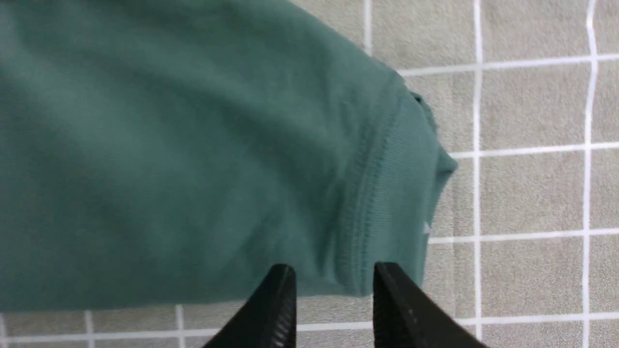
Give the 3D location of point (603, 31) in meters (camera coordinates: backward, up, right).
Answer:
(-0.177, 0.061, 0.115)

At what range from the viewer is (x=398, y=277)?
103 mm

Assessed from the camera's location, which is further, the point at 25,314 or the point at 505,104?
the point at 25,314

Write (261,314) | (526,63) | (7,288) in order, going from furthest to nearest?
(7,288), (526,63), (261,314)

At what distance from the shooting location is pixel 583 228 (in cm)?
18.8

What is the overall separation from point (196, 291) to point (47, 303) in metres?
0.075

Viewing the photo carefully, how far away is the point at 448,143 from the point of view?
188 mm

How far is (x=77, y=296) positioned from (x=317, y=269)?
0.116m

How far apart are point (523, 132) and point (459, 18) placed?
0.054 metres

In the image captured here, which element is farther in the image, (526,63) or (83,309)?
(83,309)

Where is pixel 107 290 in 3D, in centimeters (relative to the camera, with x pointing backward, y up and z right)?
(-20.5, -5.0, -9.8)

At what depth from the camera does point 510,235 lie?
0.191 metres

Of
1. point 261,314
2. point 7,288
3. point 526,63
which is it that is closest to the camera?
point 261,314

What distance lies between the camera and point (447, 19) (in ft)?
0.593

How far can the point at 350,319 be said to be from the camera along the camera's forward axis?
201 mm

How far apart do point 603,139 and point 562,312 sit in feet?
0.252

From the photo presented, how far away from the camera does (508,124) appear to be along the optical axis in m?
0.185

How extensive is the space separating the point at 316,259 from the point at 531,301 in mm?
97

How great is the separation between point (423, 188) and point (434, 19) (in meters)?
0.070

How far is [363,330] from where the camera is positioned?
0.661 ft

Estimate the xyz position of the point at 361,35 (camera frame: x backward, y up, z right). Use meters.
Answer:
(-0.185, 0.062, 0.018)

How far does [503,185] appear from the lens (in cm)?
18.8
